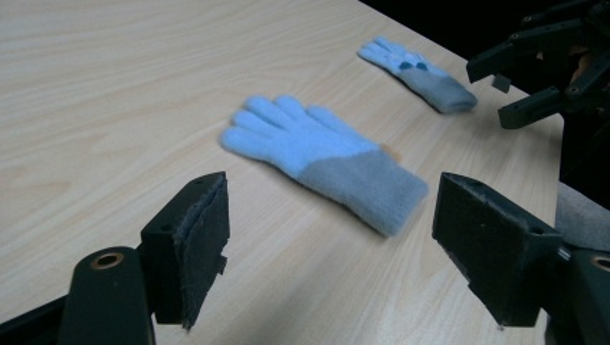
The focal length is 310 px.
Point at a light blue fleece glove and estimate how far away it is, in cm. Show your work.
Location: (291, 135)
Edges: (240, 109), (416, 205)
Apparent size = √((416 - 240)² + (205 - 109)²) = 200 px
True size ≈ 13.1 cm
Distance = focal length × true size / apparent size = 310 × 13.1 / 200 = 20.3 cm
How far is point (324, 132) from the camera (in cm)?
21.4
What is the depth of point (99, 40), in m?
0.236
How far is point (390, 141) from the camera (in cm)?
24.8
